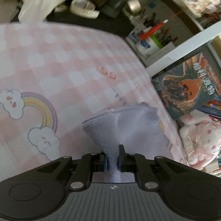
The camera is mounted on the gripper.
Q: From the pen holder at (150, 41), how far is the pink checked mat at (46, 59)? A rough figure will do.
A: About 446 mm apart.
Q: Depth of the pen holder at (150, 41) from the viewer? A rough figure will do.
A: Around 459 mm.
Q: What depth would a depth sensor at the camera report for the point at (30, 80)? A rough figure will do.
A: I'd estimate 139 mm.
Q: Which is at less depth: the pink checked mat at (46, 59) or the point at (151, 27)?
A: The nearer one is the pink checked mat at (46, 59).
Q: What depth does the camera see the point at (76, 147) at? A rough figure will do.
A: It's about 147 mm away.
Q: What is the direct line distance between the point at (192, 35) and the point at (79, 73)? A rough figure will do.
A: My estimate is 666 mm.
Q: Tell me the distance between the camera and the point at (192, 35). A rough figure will do.
A: Close to 489 mm.
